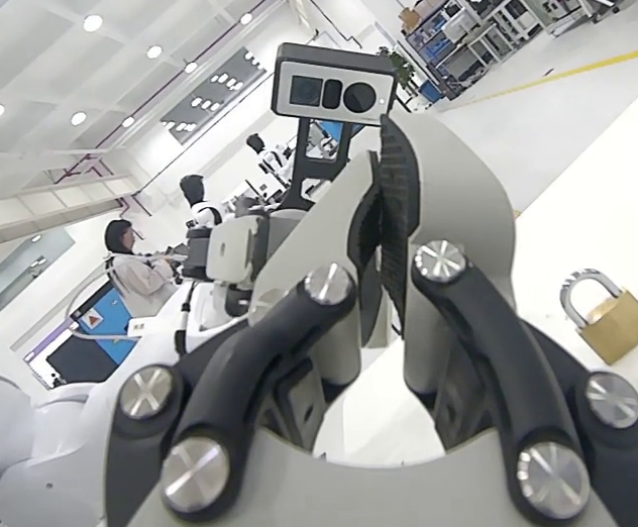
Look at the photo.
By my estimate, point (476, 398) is 80 mm from the camera.
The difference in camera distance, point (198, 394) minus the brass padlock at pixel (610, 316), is -234 mm.
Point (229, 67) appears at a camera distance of 6141 mm.
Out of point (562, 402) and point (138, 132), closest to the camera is point (562, 402).
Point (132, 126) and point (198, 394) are 6951 mm apart.
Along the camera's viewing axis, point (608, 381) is 73 mm out.
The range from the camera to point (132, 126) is 6323 mm.
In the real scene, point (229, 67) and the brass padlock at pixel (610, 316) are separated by 6543 mm, point to point.
